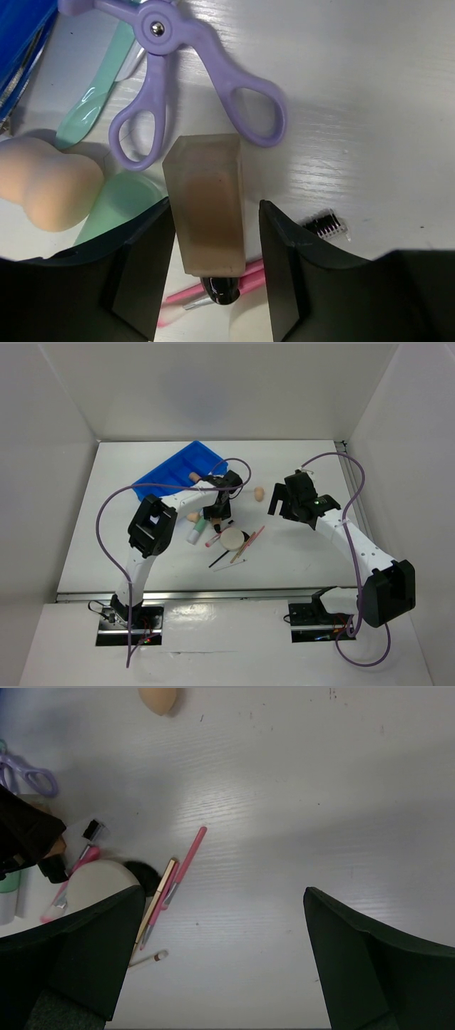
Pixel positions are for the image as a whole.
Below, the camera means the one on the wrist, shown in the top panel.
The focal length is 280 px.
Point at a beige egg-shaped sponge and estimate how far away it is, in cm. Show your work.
Position in the image: (43, 187)
Endpoints: (30, 219), (56, 150)
Span in pixels = √((56 - 30)² + (219 - 150)²) = 74 px
Real span ≈ 3.5 cm
Distance = focal length · real span / span in pixels = 280 · 3.5 / 74 = 13.2 cm
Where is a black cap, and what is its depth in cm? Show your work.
Position in the image: (222, 290)
Endpoints: (205, 290), (239, 290)
Span in pixels = 239 - 205 = 34 px
Real span ≈ 2.0 cm
Distance = focal length · real span / span in pixels = 280 · 2.0 / 34 = 16.5 cm
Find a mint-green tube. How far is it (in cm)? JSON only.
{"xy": [91, 114], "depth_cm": 13.6}
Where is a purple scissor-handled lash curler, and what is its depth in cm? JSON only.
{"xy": [220, 68], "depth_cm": 12.0}
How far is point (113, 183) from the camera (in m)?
0.145
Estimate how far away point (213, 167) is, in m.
0.113
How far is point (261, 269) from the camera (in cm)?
17.3
